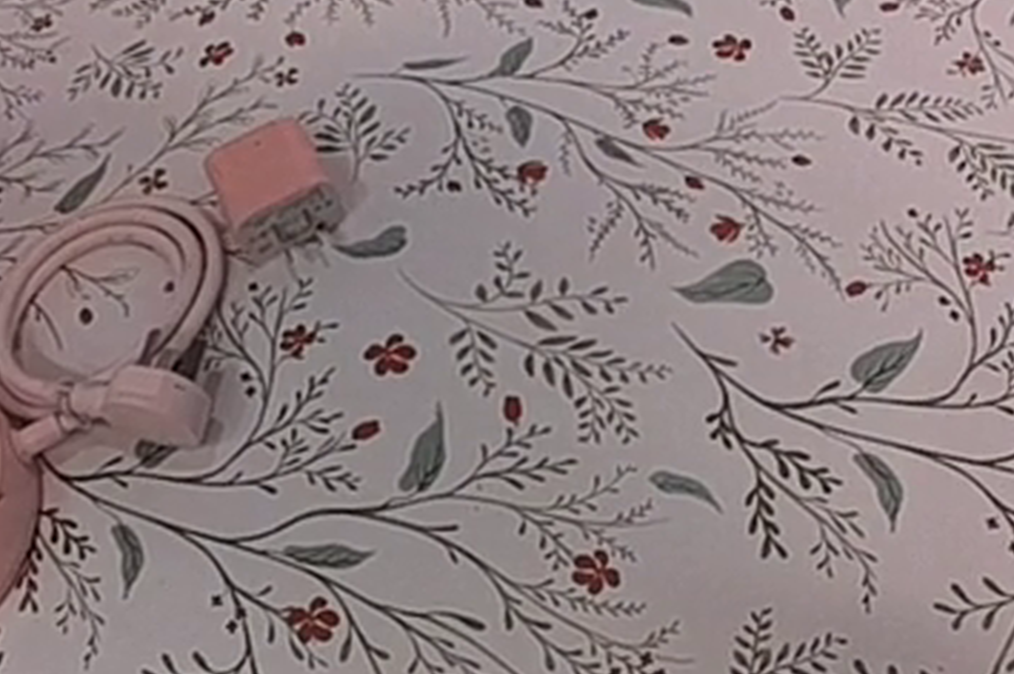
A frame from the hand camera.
Could you tell me whether the pink socket cube at pixel 269,181 would fit into a gap 1 inch wide? Answer yes or no. no
